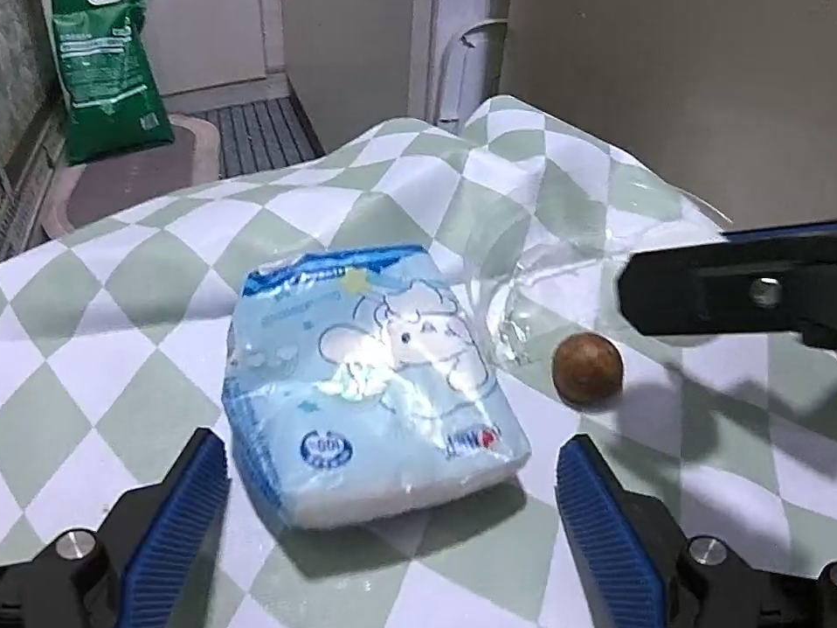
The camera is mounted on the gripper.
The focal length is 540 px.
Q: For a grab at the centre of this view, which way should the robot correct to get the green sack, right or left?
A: left
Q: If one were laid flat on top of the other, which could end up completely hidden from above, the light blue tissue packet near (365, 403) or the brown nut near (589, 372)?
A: the brown nut
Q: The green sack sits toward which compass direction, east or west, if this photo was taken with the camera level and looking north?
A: west
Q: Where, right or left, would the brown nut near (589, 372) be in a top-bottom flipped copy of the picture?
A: right
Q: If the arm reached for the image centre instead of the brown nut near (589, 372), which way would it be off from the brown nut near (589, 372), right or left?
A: left
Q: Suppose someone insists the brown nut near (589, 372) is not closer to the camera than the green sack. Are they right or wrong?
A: wrong
